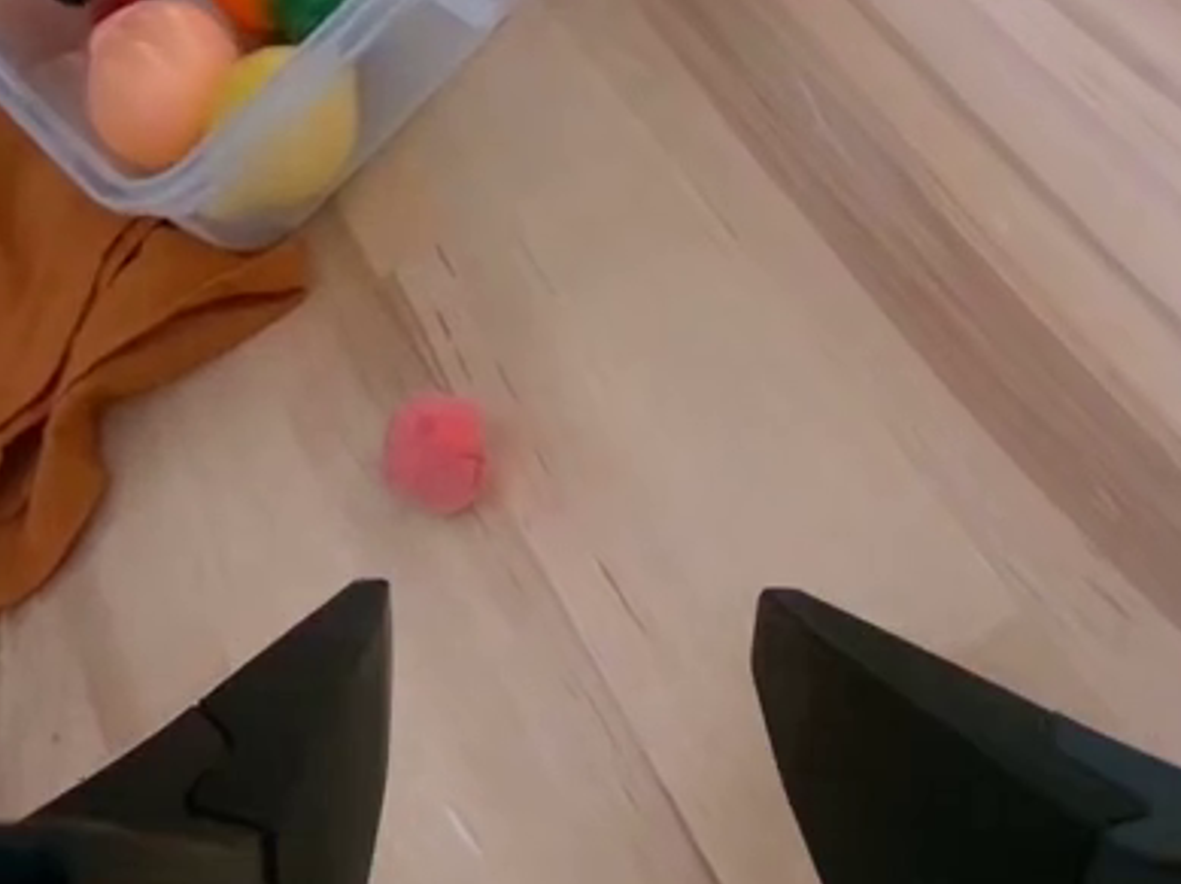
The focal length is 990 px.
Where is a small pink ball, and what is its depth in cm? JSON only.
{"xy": [435, 435], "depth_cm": 25.9}
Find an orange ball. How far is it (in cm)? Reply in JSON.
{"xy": [159, 44], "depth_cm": 30.5}
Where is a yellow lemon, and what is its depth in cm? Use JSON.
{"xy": [286, 168], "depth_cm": 29.0}
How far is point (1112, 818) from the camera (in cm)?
6.0
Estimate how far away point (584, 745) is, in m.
0.25
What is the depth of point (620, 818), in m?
0.24
